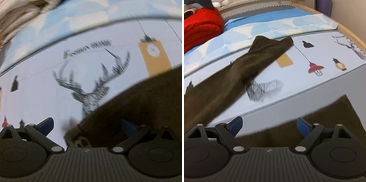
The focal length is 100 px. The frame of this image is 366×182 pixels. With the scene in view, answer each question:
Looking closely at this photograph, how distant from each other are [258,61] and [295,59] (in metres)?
0.16

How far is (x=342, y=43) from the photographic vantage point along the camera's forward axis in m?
0.50

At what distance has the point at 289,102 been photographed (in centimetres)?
32.4

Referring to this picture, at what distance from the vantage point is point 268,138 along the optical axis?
0.868 ft

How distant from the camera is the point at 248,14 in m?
0.81

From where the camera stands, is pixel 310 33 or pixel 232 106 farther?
pixel 310 33

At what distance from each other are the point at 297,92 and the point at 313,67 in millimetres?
141

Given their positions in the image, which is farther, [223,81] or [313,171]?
[223,81]

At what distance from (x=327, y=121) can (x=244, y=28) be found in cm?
69.4

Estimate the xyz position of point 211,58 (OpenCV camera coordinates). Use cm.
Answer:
(-33.5, -17.7, 46.6)

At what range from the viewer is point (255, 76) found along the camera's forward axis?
1.265 ft

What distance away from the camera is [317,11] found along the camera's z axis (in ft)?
2.42

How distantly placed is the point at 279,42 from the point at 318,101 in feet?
1.08

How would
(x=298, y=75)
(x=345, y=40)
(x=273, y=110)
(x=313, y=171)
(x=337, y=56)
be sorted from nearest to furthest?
1. (x=313, y=171)
2. (x=273, y=110)
3. (x=298, y=75)
4. (x=337, y=56)
5. (x=345, y=40)

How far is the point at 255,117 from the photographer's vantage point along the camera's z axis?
0.30 metres

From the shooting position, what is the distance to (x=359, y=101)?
0.30 meters

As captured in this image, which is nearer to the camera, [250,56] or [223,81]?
[223,81]

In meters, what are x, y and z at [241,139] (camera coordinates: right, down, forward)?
(-0.092, 0.137, 0.262)

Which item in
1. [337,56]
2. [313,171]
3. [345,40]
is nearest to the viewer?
[313,171]

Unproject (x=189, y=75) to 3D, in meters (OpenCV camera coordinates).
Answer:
(-0.469, -0.090, 0.429)

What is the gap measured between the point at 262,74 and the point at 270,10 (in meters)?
0.87

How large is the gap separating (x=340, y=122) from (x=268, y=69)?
317mm

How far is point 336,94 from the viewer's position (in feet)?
1.07
